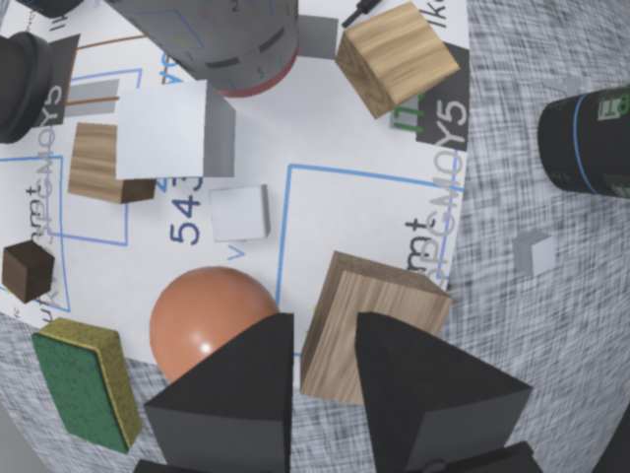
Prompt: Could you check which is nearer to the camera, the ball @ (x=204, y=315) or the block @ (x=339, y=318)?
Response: The ball.

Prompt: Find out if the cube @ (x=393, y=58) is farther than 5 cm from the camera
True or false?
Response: True.

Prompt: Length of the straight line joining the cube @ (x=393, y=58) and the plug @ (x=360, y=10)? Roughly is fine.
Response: Approximately 6 cm.

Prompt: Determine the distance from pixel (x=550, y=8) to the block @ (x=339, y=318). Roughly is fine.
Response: Approximately 29 cm.

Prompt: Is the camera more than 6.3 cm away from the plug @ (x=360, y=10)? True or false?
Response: True.

